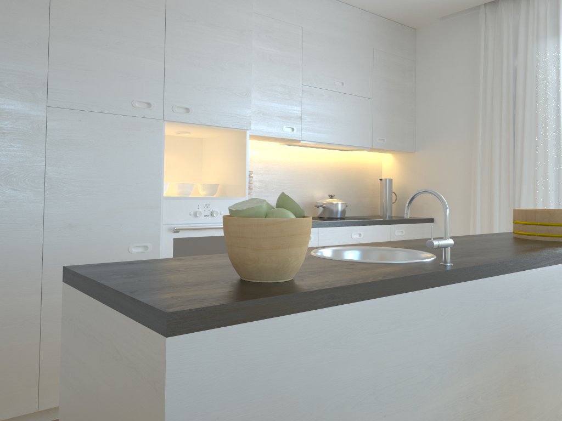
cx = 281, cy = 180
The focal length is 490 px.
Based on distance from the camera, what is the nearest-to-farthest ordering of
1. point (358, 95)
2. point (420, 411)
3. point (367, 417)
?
point (367, 417)
point (420, 411)
point (358, 95)

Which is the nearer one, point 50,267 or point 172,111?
point 50,267

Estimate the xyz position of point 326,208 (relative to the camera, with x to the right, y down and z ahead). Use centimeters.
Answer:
(38, 24, 401)

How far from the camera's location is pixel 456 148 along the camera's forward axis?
4168 millimetres

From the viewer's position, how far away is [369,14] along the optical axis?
13.5 ft

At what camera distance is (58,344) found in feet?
7.73

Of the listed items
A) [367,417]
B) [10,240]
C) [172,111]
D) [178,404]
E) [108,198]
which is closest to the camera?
[178,404]

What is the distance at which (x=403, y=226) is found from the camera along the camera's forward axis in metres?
4.05

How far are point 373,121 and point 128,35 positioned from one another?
224 centimetres

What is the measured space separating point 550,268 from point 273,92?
7.38ft

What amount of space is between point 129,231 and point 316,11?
223 cm

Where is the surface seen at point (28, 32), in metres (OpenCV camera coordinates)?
(-1.19, -0.70, 2.29)

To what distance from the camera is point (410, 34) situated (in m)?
4.48

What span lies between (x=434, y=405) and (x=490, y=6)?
11.8 feet

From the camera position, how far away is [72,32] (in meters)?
2.42

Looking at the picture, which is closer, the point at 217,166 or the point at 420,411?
the point at 420,411

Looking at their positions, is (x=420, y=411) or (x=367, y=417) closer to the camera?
(x=367, y=417)

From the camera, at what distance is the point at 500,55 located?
3828 millimetres

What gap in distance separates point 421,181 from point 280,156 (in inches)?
54.3

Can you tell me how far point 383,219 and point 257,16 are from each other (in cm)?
186

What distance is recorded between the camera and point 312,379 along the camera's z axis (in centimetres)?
97

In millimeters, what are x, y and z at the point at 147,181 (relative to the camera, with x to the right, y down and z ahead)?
(-729, 10, 2650)

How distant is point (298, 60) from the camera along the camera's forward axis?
142 inches
